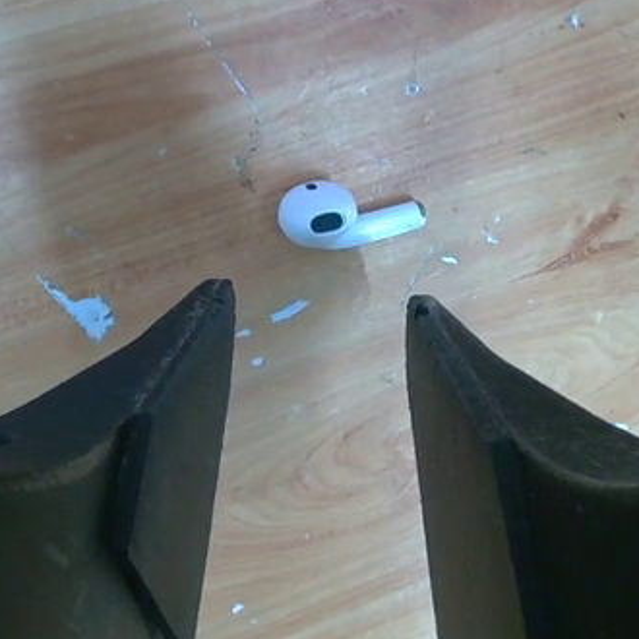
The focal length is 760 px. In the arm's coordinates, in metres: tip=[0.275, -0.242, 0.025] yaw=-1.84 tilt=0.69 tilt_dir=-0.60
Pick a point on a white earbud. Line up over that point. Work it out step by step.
White earbud: at (320, 215)
Where the gripper would land: (297, 282)
Error right in the image ≈ 0.004 m
Error up in the image ≈ 0.015 m
Image right, in the arm's axes = (cos(yaw), sin(yaw)) = (cos(-1.84), sin(-1.84)) = (-0.266, -0.964)
Image up, in the arm's axes = (-sin(yaw), cos(yaw)) = (0.964, -0.266)
Move = error right × image right + error up × image up = 0.004 × (-0.266, -0.964) + 0.015 × (0.964, -0.266) = (0.013, -0.008) m
New position = tip + move = (0.275, -0.242) + (0.013, -0.008) = (0.288, -0.250) m
Length of the move = √(0.013² + (-0.008)²) = 0.015 m
Lined up before the move (within 0.02 m)? 0.015 < 0.02, so yes
